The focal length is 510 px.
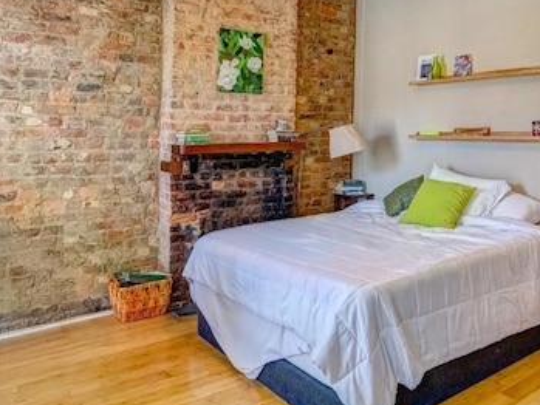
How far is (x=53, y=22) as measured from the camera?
3.42 metres

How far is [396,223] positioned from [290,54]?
1.71 meters

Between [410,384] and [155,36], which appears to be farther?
[155,36]

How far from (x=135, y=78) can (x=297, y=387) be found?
2501mm

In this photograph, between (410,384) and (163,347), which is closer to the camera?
(410,384)

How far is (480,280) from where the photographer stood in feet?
8.58

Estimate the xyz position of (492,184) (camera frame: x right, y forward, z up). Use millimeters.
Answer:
(1596, 3553, 131)

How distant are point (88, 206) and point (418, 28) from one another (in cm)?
304

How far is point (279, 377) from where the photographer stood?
2.57m

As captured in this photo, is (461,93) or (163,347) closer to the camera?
(163,347)

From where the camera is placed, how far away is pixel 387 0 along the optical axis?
4.52m

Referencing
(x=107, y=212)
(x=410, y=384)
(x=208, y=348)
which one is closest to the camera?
(x=410, y=384)

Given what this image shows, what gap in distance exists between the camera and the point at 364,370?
2.10 meters

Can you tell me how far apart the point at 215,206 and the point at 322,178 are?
128 cm

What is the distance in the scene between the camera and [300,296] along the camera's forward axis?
2.39 metres

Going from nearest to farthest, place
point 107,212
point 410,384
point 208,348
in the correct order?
point 410,384
point 208,348
point 107,212

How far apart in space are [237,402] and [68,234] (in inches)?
70.8

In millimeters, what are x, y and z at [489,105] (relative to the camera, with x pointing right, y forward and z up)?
(1670, 3725, 736)

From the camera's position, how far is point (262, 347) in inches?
104

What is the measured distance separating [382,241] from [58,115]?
2.33 m

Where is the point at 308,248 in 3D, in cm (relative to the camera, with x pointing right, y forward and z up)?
(22, 289, -25)

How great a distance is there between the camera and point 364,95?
4858 millimetres

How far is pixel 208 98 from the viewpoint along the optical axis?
3902 millimetres
